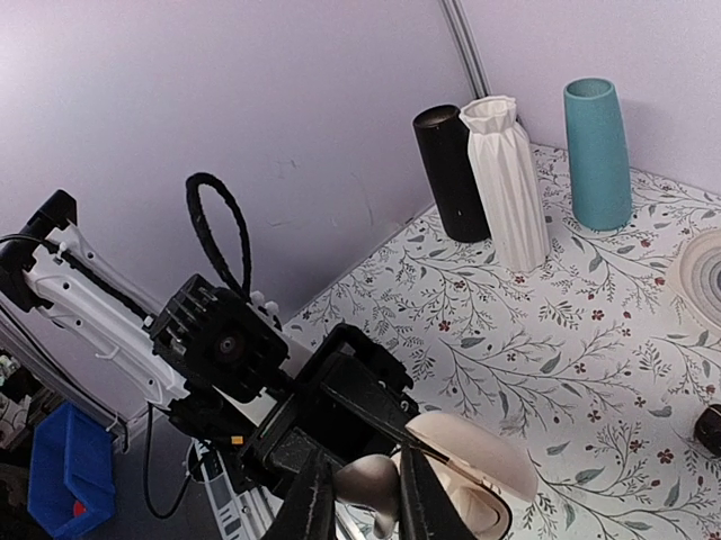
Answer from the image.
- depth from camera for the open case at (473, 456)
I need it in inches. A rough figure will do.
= 4
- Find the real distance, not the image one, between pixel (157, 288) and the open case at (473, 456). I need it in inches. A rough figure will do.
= 25
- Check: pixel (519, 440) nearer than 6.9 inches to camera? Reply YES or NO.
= NO.
